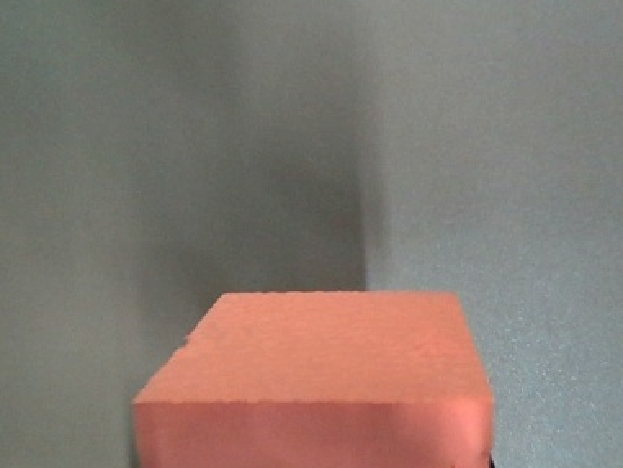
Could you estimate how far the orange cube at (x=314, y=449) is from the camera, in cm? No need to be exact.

around 11 cm

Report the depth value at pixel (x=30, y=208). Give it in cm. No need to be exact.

around 24 cm

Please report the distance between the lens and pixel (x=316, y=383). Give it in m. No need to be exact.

around 0.12 m

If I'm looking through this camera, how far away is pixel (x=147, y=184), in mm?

around 234 mm

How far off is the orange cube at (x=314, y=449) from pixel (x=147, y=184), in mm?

around 147 mm

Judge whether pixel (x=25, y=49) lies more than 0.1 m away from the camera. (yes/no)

yes

